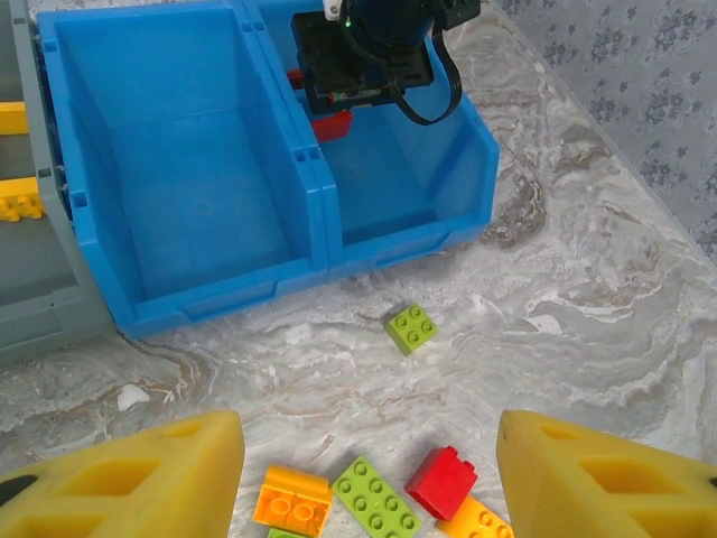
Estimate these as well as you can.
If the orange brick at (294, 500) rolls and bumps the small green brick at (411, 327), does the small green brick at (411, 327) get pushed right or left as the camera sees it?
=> right
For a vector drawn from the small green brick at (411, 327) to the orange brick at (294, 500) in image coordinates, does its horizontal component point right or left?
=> left
